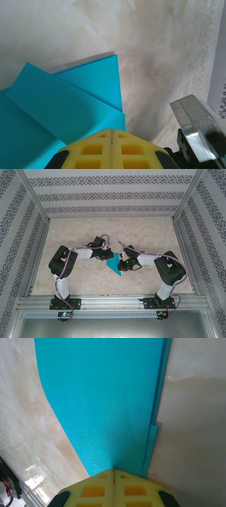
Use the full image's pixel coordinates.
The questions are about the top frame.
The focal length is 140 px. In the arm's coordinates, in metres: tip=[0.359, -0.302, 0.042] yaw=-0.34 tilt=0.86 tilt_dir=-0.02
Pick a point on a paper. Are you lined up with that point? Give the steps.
Paper: pixel (70, 102)
Spot straight below the gripper: (93, 126)
Error right in the picture ≈ -0.018 m
Error up in the picture ≈ 0.024 m
Picture right, in the arm's axes = (cos(yaw), sin(yaw)) = (cos(-0.34), sin(-0.34)) = (0.943, -0.333)
Picture up, in the arm's axes = (-sin(yaw), cos(yaw)) = (0.333, 0.943)
Move = error right · picture right + error up · picture up = -0.018 · (0.943, -0.333) + 0.024 · (0.333, 0.943) = (-0.009, 0.029) m
Target = tip + move = (0.359, -0.302) + (-0.009, 0.029) = (0.350, -0.273) m
Distance to move = √((-0.009)² + 0.029²) = 0.030 m
Lined up (within 0.02 m)? 0.030 ≥ 0.02, so no
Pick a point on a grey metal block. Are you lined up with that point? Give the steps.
Grey metal block: pixel (197, 121)
Spot straight below the gripper: (93, 126)
Error right in the picture ≈ 0.049 m
Error up in the picture ≈ 0.007 m
Picture right, in the arm's axes = (cos(yaw), sin(yaw)) = (cos(-0.34), sin(-0.34)) = (0.943, -0.333)
Picture up, in the arm's axes = (-sin(yaw), cos(yaw)) = (0.333, 0.943)
Move = error right · picture right + error up · picture up = 0.049 · (0.943, -0.333) + 0.007 · (0.333, 0.943) = (0.049, -0.010) m
Target = tip + move = (0.359, -0.302) + (0.049, -0.010) = (0.408, -0.312) m
Distance to move = √(0.049² + (-0.010)²) = 0.050 m
Lined up (within 0.02 m)? 0.050 ≥ 0.02, so no
